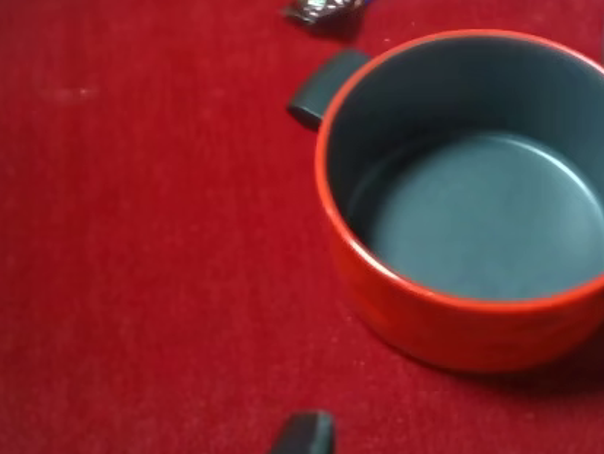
Distance of pixel x=164, y=260 from the lens?
a. 8.9 inches
b. 16.2 inches
c. 29.7 inches
d. 4.9 inches
b.
Distance of pixel x=22, y=127 from the lens?
a. 38.9 inches
b. 83.9 inches
c. 181.1 inches
d. 18.0 inches
d.
Distance of pixel x=242, y=34 from the lens?
a. 19.0 inches
b. 11.5 inches
a.
Distance of pixel x=387, y=67 from the lens?
a. 90.3 inches
b. 27.4 inches
c. 49.7 inches
d. 15.1 inches
d.
Distance of pixel x=320, y=28 from the lens?
a. 18.9 inches
b. 4.5 inches
c. 9.2 inches
a.
Distance of pixel x=45, y=41 from the lens?
a. 19.2 inches
b. 12.7 inches
c. 29.0 inches
a.
How long would a straight line from pixel x=22, y=127 to pixel x=45, y=41 be?
a. 8.7 inches
b. 2.3 inches
c. 17.1 inches
d. 4.5 inches
b.
Estimate the camera's range to pixel x=359, y=3.
a. 28.3 inches
b. 19.1 inches
b.
